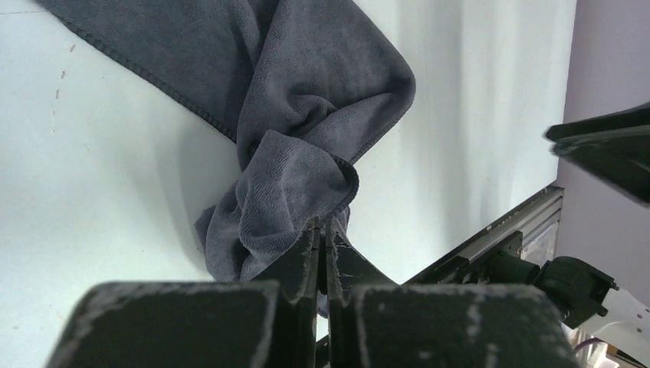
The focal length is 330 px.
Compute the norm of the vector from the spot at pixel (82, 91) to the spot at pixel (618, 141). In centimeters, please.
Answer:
38.1 cm
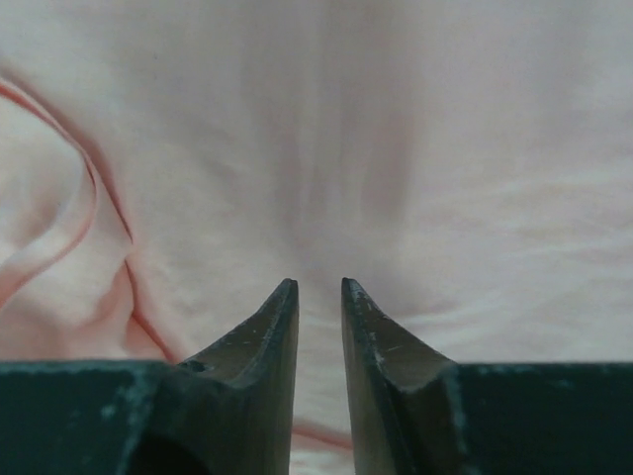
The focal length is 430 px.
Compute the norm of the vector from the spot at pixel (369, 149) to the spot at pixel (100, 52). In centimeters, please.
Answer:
10.9 cm
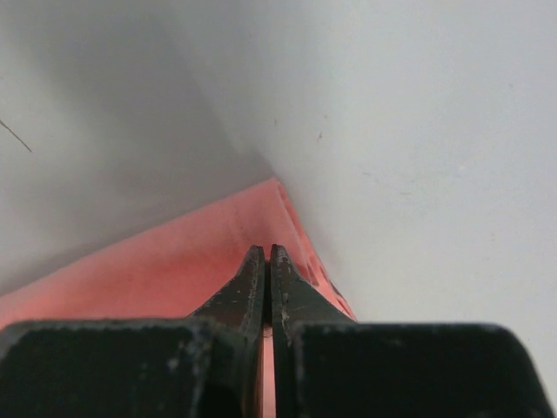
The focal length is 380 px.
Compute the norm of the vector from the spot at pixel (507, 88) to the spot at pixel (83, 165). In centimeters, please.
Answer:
17.2 cm
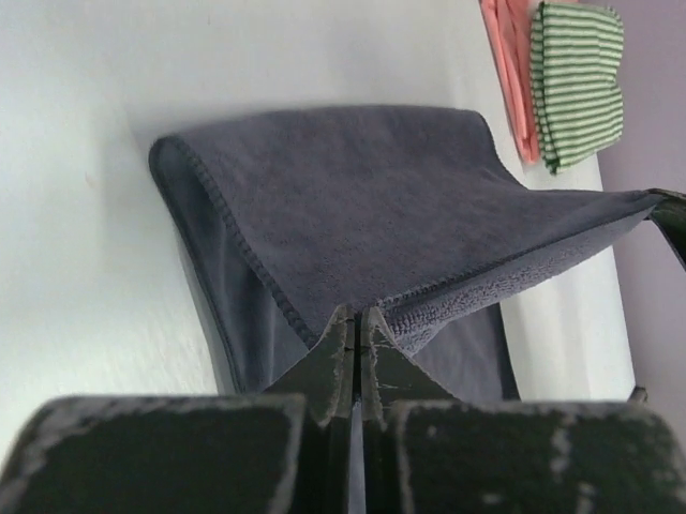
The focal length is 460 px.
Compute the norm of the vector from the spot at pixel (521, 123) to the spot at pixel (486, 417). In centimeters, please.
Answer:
52.8 cm
